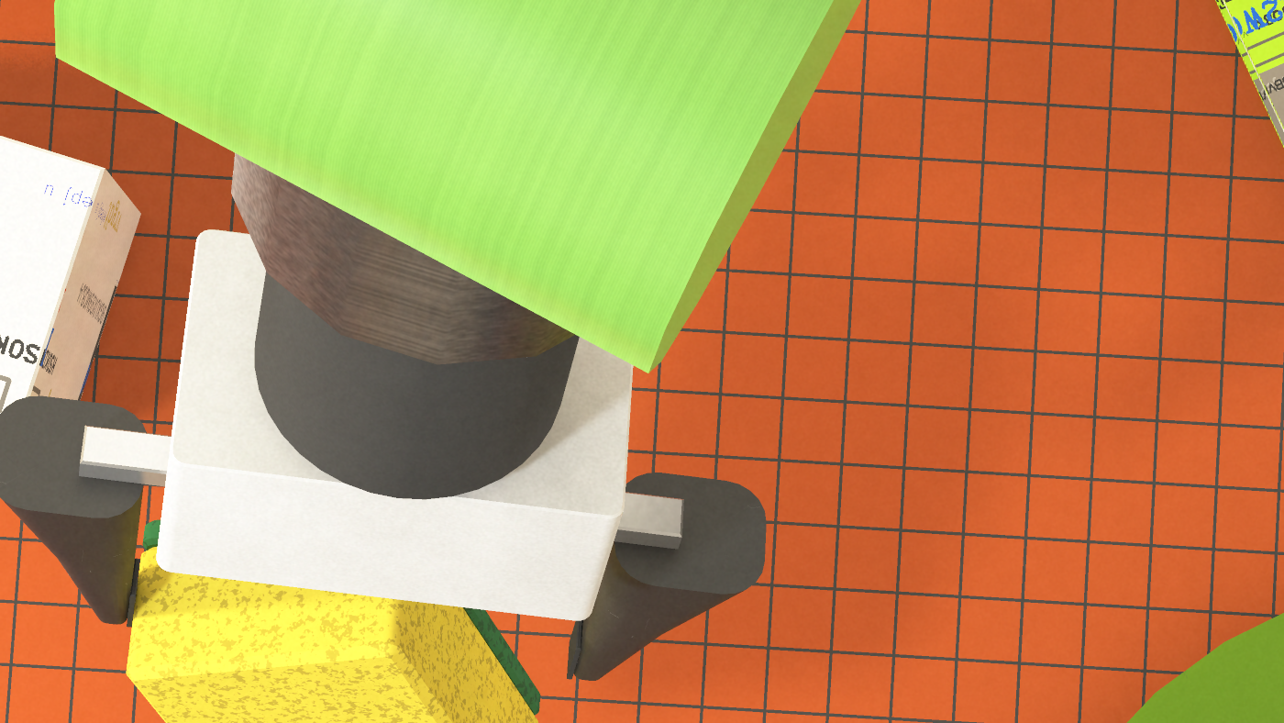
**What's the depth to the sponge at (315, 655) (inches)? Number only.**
35.6

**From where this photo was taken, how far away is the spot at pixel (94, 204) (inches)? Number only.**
40.7

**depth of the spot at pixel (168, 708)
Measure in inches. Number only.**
36.4

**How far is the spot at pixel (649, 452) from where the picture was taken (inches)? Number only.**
43.6

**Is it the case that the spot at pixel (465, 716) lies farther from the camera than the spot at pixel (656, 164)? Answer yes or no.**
yes

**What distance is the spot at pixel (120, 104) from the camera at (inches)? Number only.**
43.9

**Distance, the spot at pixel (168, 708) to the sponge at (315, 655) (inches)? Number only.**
1.6

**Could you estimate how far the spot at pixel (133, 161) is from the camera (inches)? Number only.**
43.8

